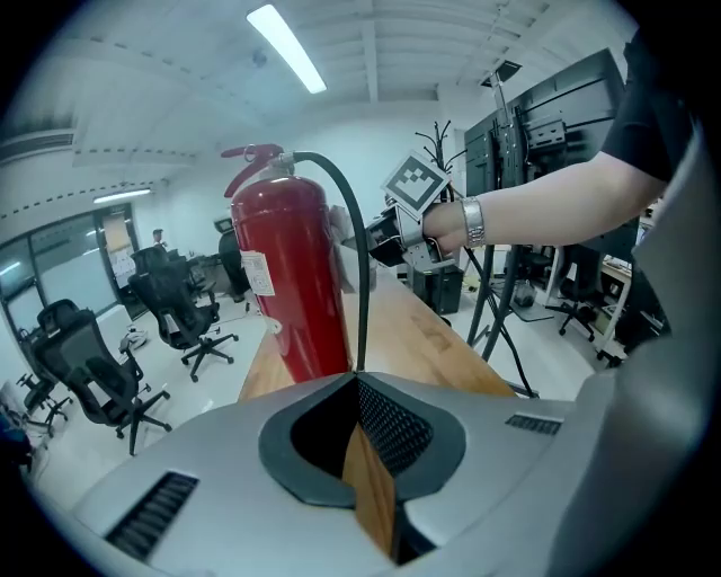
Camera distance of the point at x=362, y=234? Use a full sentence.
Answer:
In camera coordinates, the point at x=362, y=234 has a depth of 21.5 cm.
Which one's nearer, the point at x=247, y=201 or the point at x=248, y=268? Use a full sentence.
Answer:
Of the point at x=247, y=201 and the point at x=248, y=268, the shallower in depth is the point at x=247, y=201.
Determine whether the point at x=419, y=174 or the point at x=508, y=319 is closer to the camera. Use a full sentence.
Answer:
In this photo, of the point at x=419, y=174 and the point at x=508, y=319, the one closer to the camera is the point at x=419, y=174.
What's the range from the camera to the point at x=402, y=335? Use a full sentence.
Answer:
The photo places the point at x=402, y=335 at a depth of 47.9 cm.
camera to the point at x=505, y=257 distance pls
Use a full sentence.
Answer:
Relative to the camera, the point at x=505, y=257 sits at a depth of 214.8 cm.
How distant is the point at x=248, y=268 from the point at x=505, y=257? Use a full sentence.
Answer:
The straight-line distance between the point at x=505, y=257 and the point at x=248, y=268 is 318.2 cm.
